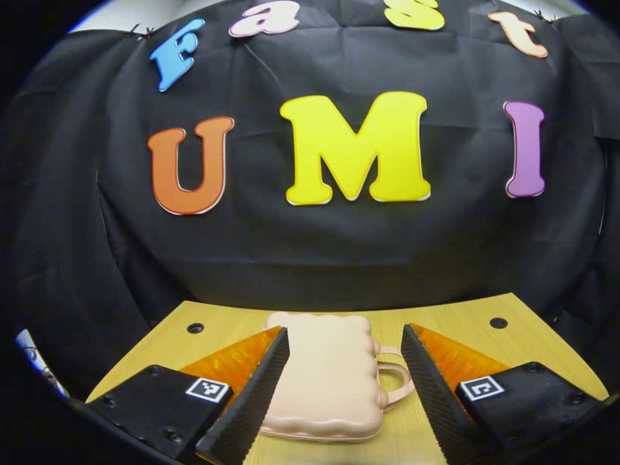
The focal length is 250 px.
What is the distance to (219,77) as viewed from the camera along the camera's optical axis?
50.3 cm

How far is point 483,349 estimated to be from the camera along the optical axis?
1.172 ft

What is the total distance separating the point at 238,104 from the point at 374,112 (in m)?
0.335

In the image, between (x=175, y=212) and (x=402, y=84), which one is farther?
(x=175, y=212)

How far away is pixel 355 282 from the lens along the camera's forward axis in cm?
55.5

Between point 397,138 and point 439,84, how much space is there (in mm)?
199

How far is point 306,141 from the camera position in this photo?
0.492 meters

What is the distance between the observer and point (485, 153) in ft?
1.325

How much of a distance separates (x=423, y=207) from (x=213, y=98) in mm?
620

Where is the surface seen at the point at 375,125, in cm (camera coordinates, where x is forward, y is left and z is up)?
(45.1, -13.2, 25.8)

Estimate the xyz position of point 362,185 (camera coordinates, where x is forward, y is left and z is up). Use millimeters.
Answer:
(485, -107, 113)

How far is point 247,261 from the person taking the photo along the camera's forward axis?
23.23 inches

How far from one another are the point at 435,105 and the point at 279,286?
61.7 cm

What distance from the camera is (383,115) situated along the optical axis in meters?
0.442

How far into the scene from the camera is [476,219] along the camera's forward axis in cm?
44.7

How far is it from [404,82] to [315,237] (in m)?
0.456

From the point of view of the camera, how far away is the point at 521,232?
43.4cm

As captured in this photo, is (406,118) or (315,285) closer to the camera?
(406,118)

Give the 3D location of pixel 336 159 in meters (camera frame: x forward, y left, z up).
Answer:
(0.486, -0.052, 0.176)

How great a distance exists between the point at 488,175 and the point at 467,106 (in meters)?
0.191

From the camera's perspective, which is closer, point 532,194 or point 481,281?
point 532,194
